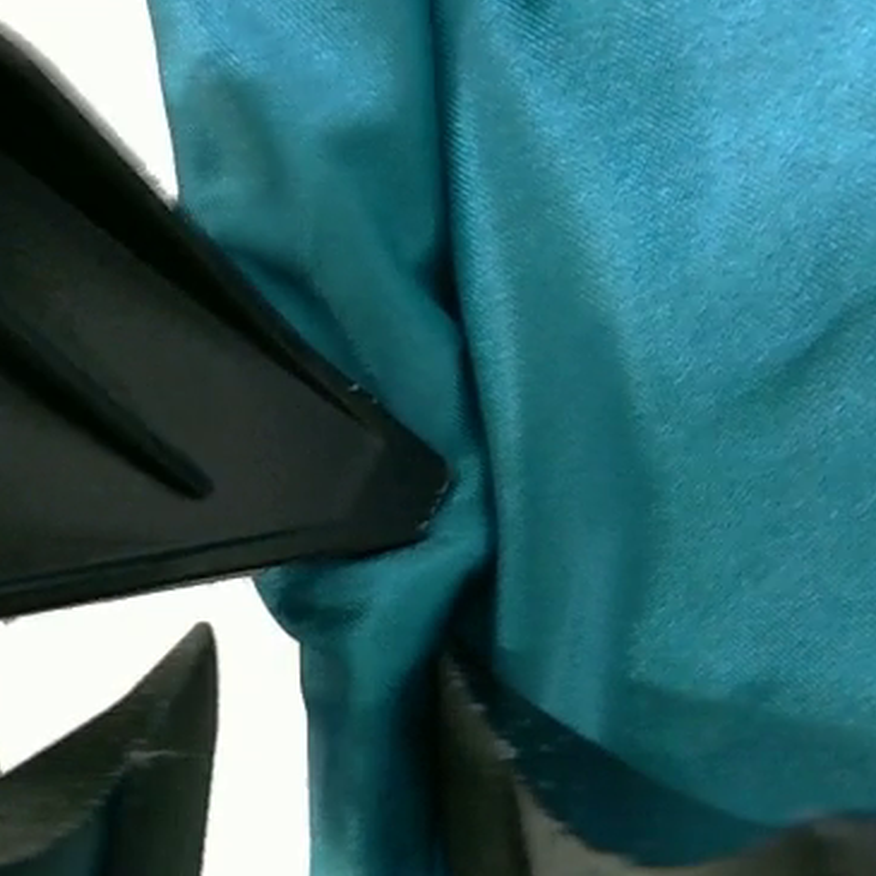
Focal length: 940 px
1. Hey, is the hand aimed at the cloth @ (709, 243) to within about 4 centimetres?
No.
